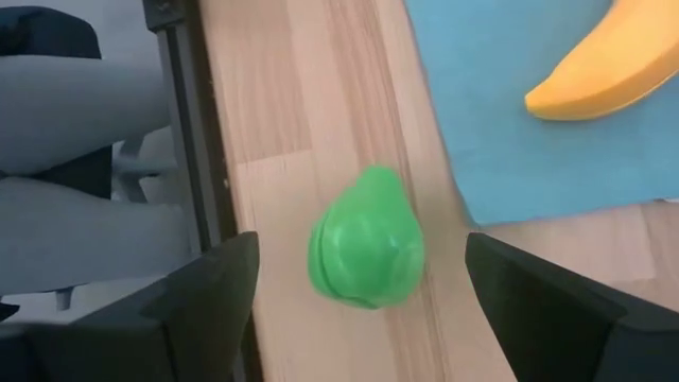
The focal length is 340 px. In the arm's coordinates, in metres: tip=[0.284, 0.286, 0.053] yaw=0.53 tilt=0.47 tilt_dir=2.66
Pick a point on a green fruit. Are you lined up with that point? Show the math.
Green fruit: at (366, 239)
Where the gripper would land: (380, 240)
Gap right in the image ≈ -0.006 m
Gap up in the image ≈ 0.000 m
Image right, in the arm's axes = (cos(yaw), sin(yaw)) = (cos(0.53), sin(0.53)) = (0.863, 0.506)
Image up, in the arm's axes = (-sin(yaw), cos(yaw)) = (-0.506, 0.863)
Move = gap right · image right + gap up · image up = -0.006 · (0.863, 0.506) + 0.000 · (-0.506, 0.863) = (-0.005, -0.003) m
Target = tip + move = (0.284, 0.286) + (-0.005, -0.003) = (0.279, 0.283) m
Distance to move = √((-0.005)² + (-0.003)²) = 0.006 m
Lined up (within 0.02 m)? 0.006 < 0.02, so yes
